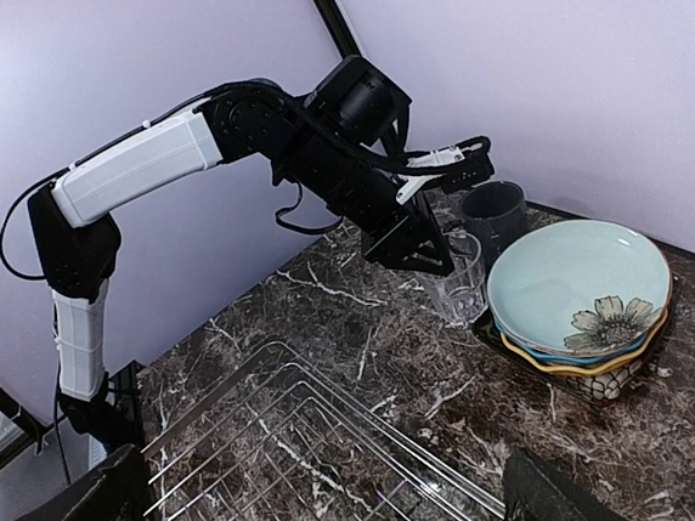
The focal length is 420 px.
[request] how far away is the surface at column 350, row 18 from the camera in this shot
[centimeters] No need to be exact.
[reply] 74 cm
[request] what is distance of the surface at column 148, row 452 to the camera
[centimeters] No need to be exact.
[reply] 53 cm
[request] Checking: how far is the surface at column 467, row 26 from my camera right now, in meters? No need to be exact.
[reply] 0.53 m
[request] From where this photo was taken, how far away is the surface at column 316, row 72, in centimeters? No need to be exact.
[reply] 79 cm
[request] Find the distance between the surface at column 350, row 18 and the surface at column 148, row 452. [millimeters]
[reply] 856 mm
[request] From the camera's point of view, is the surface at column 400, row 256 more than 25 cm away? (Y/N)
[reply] Y
